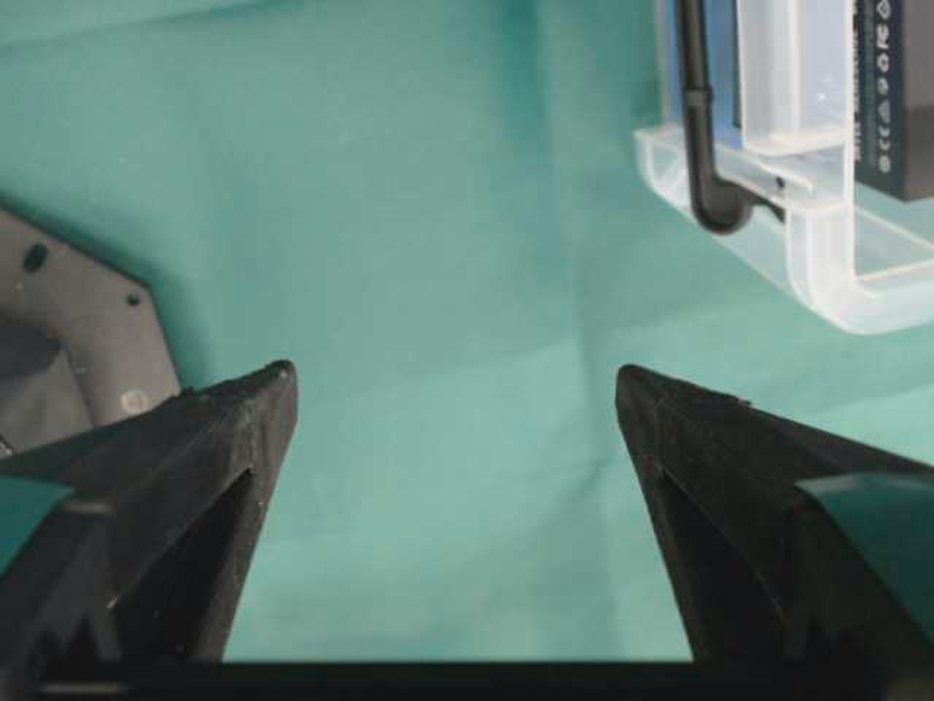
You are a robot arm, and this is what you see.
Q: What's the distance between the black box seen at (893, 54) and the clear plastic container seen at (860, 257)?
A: 6.7 centimetres
